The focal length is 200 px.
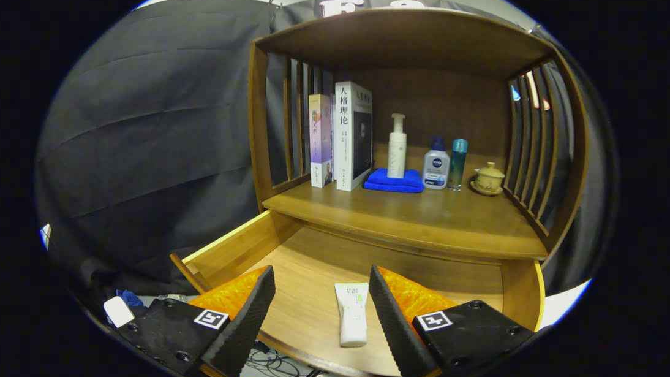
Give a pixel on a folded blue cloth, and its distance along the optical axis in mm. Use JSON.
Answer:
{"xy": [394, 181], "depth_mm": 432}

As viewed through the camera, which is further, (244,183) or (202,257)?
(244,183)

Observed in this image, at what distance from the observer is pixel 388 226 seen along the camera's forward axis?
29.2cm

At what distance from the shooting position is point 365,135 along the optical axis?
0.488 m

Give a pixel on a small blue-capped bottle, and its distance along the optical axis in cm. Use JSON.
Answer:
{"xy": [436, 167], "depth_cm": 41.8}

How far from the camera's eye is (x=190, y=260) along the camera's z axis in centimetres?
22.3

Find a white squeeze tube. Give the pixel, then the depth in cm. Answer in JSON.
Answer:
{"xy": [353, 315], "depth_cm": 23.1}

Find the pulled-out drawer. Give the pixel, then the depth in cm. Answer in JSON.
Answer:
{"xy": [238, 246], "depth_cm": 31.4}

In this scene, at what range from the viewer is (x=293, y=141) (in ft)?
1.551

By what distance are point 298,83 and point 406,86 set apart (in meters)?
0.303

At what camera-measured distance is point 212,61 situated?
65.1 cm

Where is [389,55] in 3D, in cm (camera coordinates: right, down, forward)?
(13.5, -36.8, 36.8)

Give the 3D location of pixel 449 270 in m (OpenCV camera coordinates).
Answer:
(0.217, 0.174, 0.302)

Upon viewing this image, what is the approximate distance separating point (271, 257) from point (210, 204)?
0.657m

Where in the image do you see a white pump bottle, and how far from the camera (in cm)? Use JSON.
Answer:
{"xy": [398, 147], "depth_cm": 45.9}

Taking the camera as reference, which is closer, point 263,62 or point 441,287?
point 441,287

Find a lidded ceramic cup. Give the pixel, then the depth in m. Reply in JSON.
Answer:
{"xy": [488, 178], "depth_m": 0.366}

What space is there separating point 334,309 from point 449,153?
1.657 ft

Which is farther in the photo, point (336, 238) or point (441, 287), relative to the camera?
point (336, 238)

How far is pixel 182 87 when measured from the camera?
0.590 meters

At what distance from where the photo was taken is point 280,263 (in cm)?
35.6

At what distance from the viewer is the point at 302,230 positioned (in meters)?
0.477

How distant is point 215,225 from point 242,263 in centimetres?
68.4
